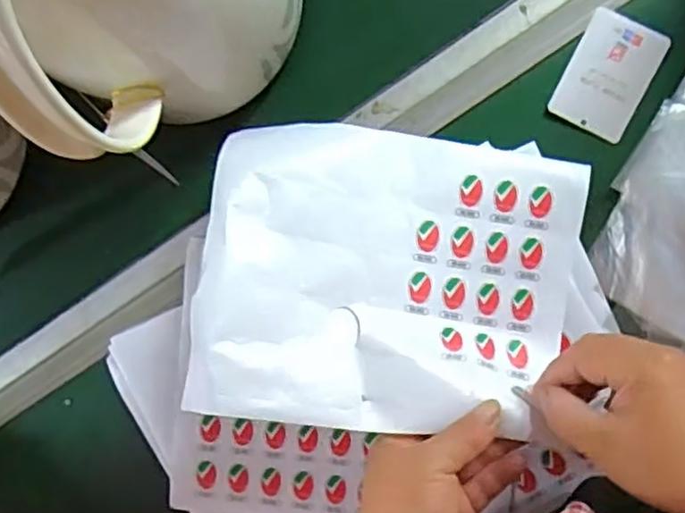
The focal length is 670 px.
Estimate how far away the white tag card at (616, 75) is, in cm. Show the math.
Endpoints: (637, 22), (583, 130)
Physical span ~ 7.5 cm
Apparent span = sqrt((637 - 583)**2 + (130 - 22)**2) = 121 px
Depth = focal length * physical span / apparent span = 670 * 7.5 / 121 = 41.5 cm
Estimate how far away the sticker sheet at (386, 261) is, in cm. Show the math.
Endpoints: (202, 258), (565, 314)
Physical span ~ 22.1 cm
Apparent span = sqrt((565 - 202)**2 + (314 - 258)**2) = 367 px
Depth = focal length * physical span / apparent span = 670 * 22.1 / 367 = 40.3 cm
